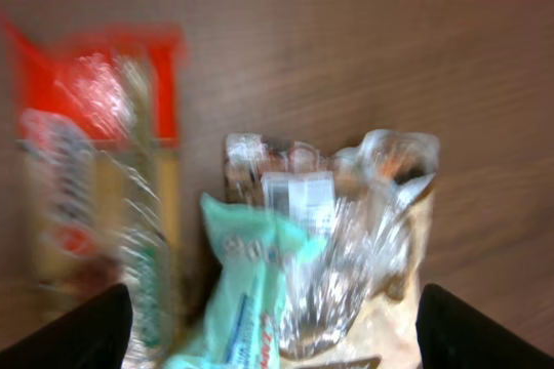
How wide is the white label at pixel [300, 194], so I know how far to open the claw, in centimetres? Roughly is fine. Just about 5 centimetres.
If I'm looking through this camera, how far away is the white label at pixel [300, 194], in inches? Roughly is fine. The camera is 9 inches from the white label at pixel [300, 194].
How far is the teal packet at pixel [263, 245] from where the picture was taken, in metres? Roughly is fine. About 0.22 metres from the camera.
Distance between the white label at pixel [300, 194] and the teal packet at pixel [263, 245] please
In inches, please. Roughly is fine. Estimated: 2 inches.
